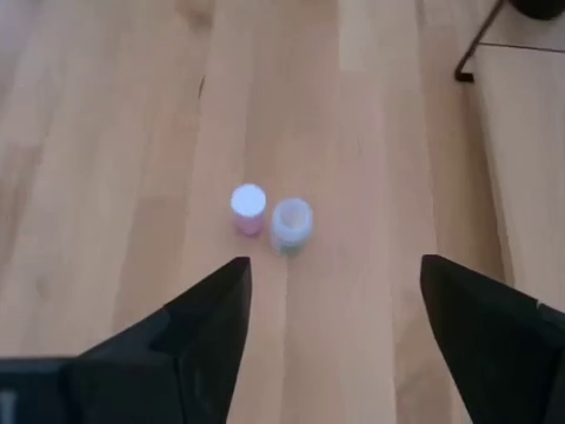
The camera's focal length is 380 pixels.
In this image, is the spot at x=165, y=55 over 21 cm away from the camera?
yes
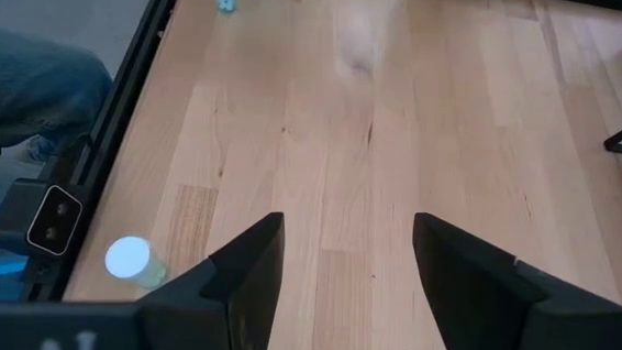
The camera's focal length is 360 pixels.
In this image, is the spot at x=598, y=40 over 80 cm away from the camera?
no
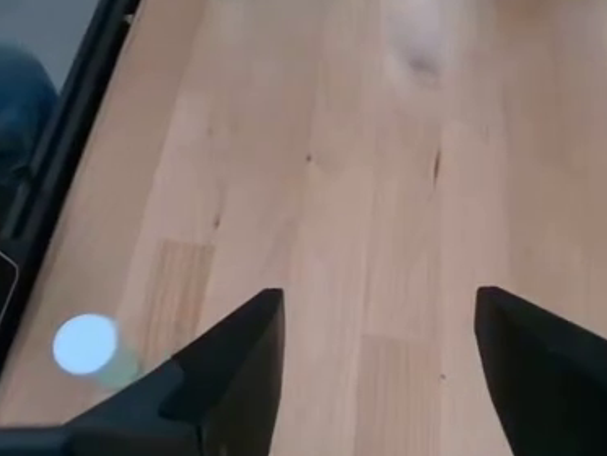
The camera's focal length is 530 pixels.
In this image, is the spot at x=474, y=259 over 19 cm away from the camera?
yes
